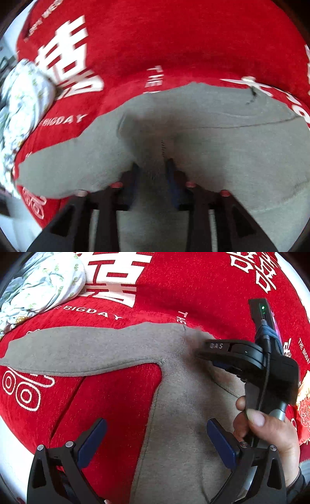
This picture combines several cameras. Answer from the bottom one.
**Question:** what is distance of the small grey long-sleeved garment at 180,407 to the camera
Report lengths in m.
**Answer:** ~0.163 m

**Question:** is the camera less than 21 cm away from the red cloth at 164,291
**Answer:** no

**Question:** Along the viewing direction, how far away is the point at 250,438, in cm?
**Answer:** ~8.6 cm

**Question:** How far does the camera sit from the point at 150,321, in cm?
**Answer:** ~29.7 cm

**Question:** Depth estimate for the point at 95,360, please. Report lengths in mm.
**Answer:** ~180 mm

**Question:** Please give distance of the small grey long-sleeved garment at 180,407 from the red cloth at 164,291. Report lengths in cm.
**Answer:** ~34.7 cm

